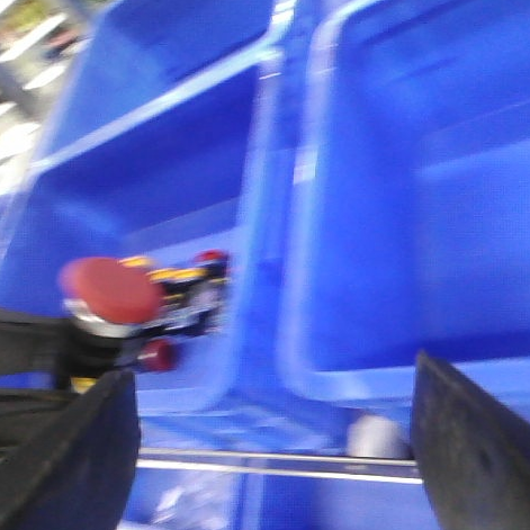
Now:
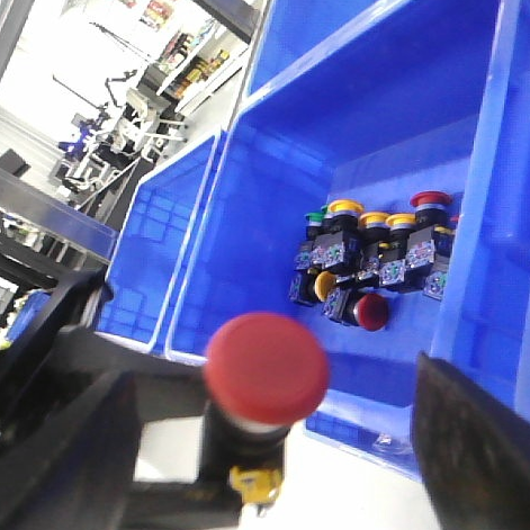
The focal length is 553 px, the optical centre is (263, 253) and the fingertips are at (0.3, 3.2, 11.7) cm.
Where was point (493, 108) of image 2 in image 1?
[259, 172]
